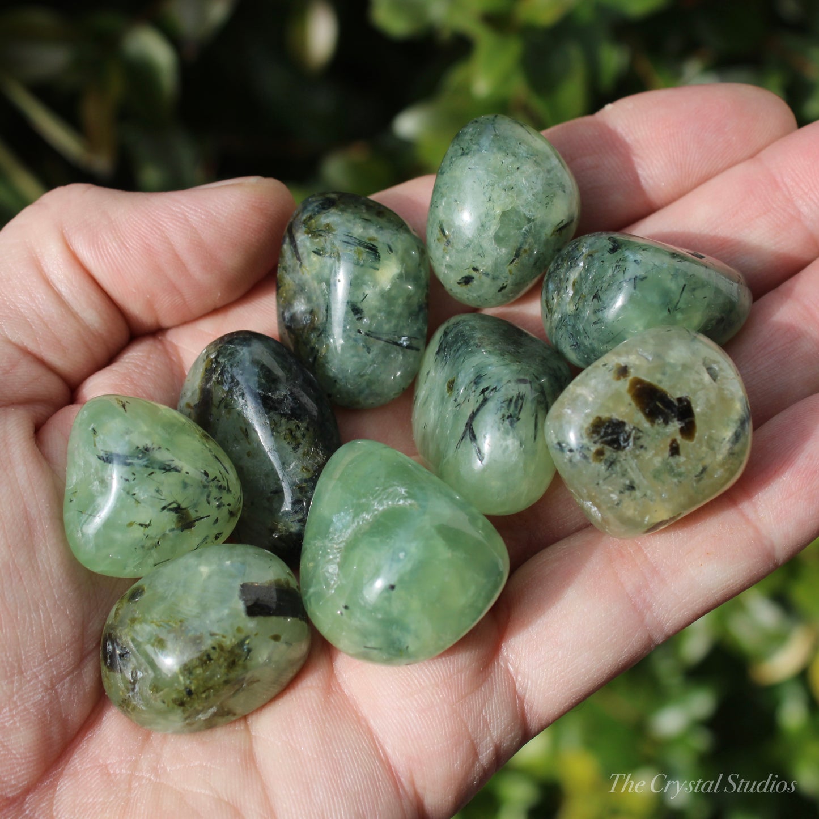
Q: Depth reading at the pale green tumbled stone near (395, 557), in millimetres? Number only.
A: 169
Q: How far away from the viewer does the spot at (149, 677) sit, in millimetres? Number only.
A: 168
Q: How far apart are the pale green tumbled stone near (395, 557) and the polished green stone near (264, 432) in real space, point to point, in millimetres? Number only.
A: 28
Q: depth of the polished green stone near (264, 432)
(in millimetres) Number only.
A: 182
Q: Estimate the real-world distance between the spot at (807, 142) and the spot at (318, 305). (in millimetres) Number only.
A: 82
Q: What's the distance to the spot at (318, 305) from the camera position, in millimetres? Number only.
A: 191
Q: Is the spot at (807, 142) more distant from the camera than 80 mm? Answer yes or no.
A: Yes
